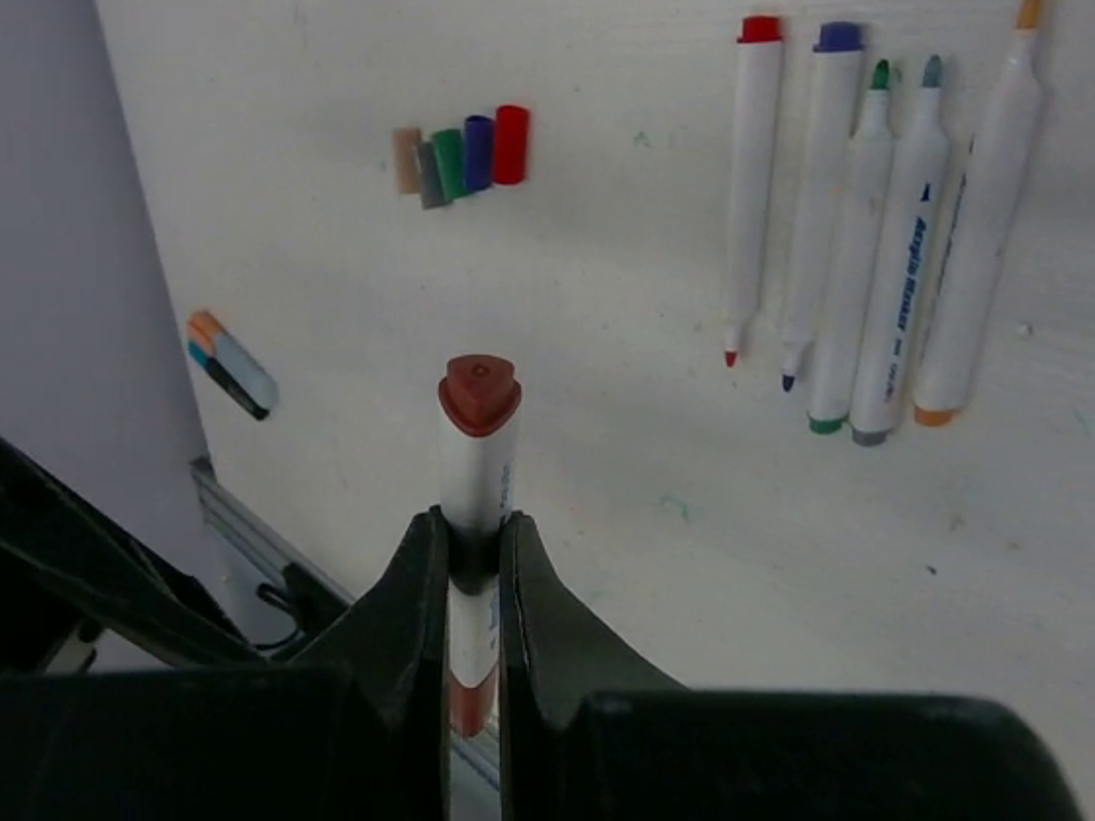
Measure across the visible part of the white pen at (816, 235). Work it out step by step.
Actual size ~ 9.9 cm
Opposite edges: (802, 361), (841, 22)
Size in pixels = sqrt((841 - 802)**2 + (361 - 22)**2) = 341 px
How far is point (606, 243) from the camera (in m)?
0.297
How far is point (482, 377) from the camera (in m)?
0.115
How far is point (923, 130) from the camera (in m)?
0.196
